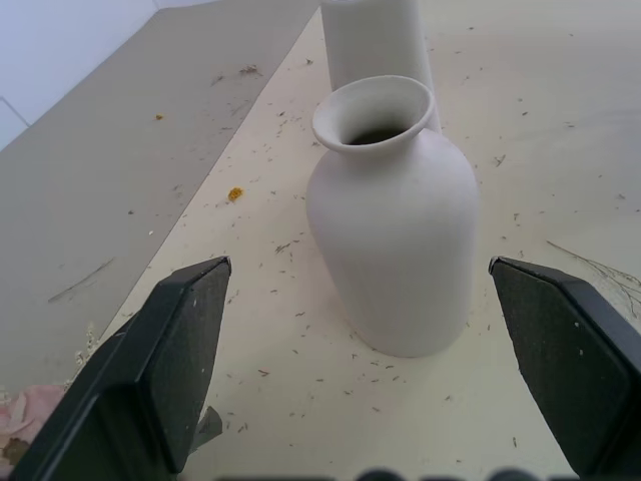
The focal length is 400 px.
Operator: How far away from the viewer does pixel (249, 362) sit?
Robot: Depth: 248mm.
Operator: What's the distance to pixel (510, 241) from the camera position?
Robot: It's roughly 254mm from the lens.
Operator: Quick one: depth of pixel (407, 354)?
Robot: 219mm from the camera.
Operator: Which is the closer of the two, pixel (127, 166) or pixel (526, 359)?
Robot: Going with pixel (526, 359).
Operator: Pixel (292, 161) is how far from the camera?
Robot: Its depth is about 369mm.
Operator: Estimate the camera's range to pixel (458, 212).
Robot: Roughly 156mm.
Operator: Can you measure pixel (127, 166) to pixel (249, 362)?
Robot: roughly 305mm
